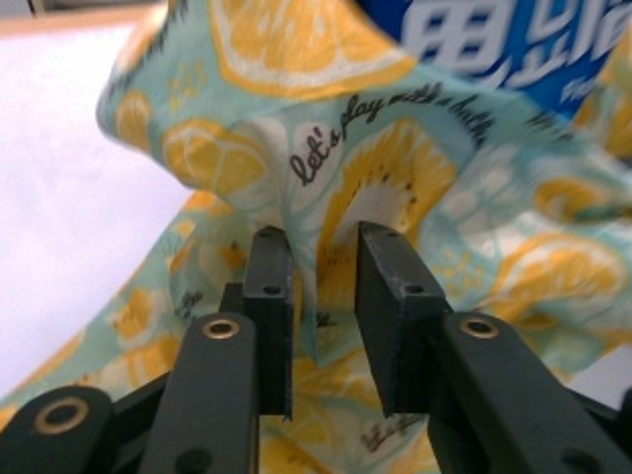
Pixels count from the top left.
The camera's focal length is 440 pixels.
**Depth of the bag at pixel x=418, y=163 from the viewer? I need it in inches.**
3.9 inches

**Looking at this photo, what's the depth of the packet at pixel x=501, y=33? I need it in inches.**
4.8 inches

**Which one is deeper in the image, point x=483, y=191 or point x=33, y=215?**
Point x=33, y=215

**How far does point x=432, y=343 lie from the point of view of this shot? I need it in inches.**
3.0 inches

